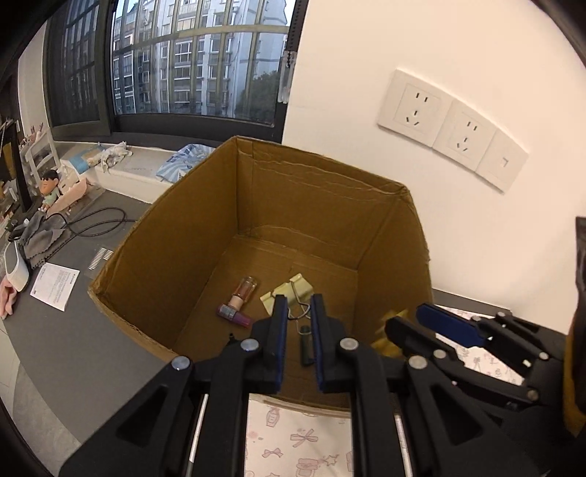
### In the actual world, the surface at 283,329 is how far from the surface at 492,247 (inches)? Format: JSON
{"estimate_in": 18.9}

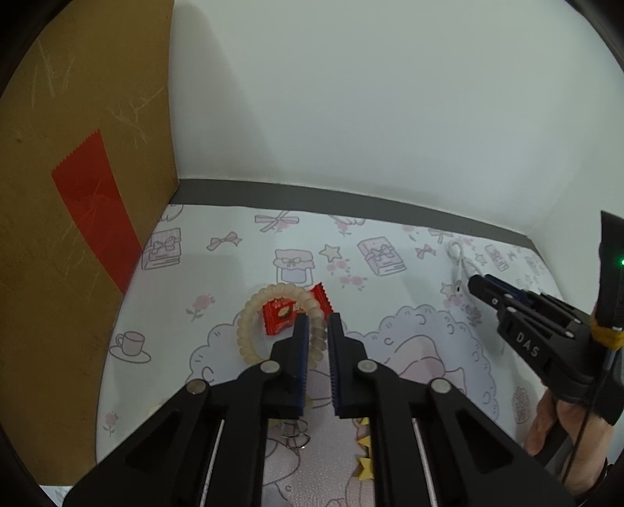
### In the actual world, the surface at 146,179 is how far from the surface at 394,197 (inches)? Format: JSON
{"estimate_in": 10.6}

